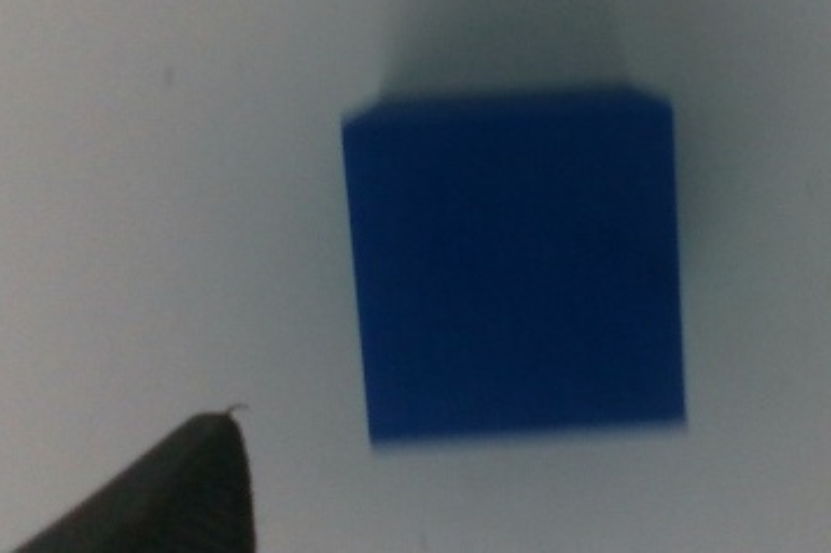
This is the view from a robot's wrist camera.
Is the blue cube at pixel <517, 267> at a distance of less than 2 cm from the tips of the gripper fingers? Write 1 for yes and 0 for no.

0

